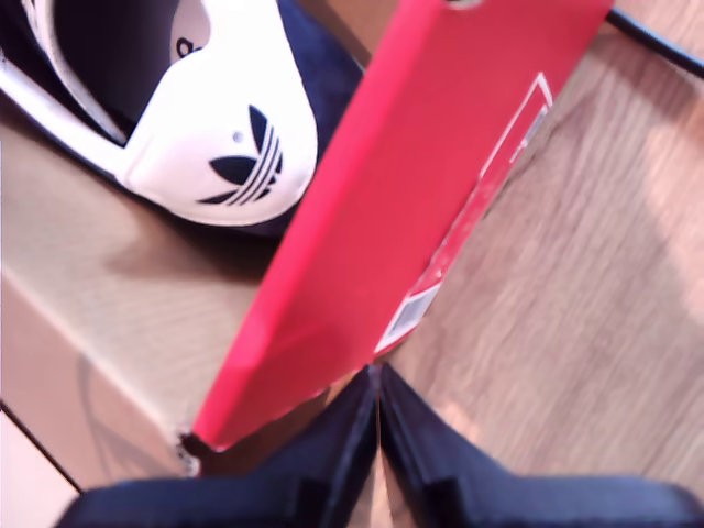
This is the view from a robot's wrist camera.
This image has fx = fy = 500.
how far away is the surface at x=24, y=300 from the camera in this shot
10.7 cm.
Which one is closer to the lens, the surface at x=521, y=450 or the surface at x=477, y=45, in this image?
The surface at x=477, y=45.
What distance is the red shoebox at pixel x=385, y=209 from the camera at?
9.1 cm.
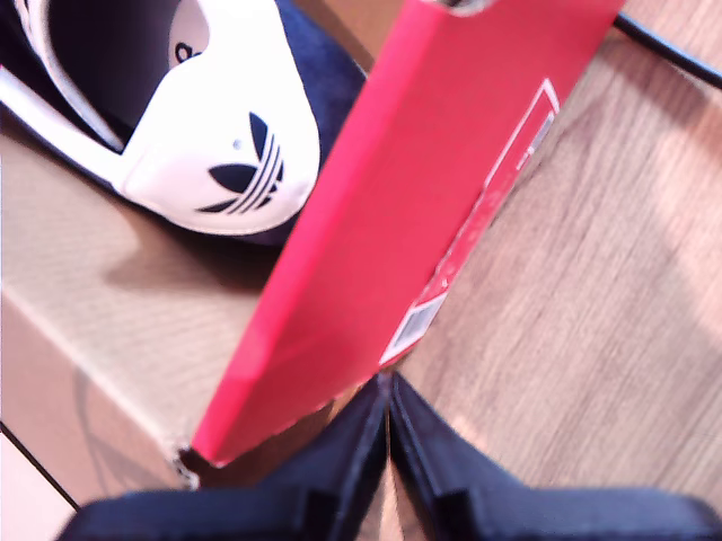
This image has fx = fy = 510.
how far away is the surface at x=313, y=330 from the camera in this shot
9.2 cm.
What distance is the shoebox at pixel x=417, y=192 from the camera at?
9.6 cm.
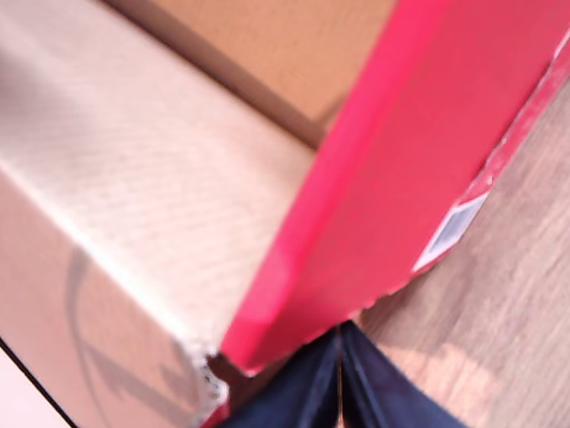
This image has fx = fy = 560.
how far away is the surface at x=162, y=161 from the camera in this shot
13.4 cm.
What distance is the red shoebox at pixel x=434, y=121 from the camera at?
8.8 cm.
